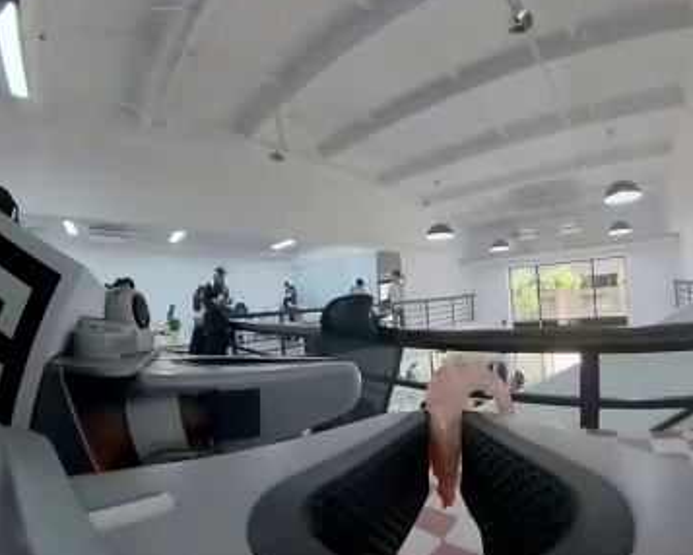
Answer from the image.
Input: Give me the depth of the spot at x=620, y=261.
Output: 12.5 feet from the camera.
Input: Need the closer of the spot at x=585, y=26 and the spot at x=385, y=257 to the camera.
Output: The closer one is the spot at x=585, y=26.
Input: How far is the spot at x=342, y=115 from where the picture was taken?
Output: It's 12.8 feet away.
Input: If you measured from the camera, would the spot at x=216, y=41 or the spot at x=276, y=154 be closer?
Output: The spot at x=216, y=41, it seems.
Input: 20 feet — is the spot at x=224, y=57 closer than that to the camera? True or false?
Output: true
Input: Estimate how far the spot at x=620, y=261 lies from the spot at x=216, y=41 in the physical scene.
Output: The distance is about 22.1 feet.
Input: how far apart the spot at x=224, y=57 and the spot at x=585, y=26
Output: Straight line: 12.1 feet.
